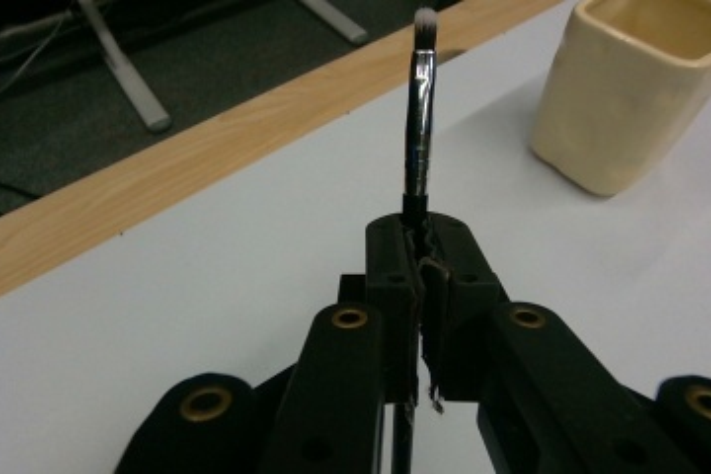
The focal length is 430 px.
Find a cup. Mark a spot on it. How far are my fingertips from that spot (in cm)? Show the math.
Where the fingertips would meet: at (409, 265), depth ~ 11.4 cm
Cup: at (648, 54), depth ~ 22.5 cm
Ahead = object depth - fingertip depth = 22.5 - 11.4 = 11.1 cm
Right of the fingertips ~ 13.6 cm
Down from the fingertips ~ -10.5 cm
Total distance = sqrt(ahead**2 + right**2 + down**2) = sqrt(11.1**2 + 13.6**2 + (-10.5)**2) = 20.5 cm
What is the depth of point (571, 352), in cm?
6.5
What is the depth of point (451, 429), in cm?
22.3
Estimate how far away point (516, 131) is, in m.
0.352
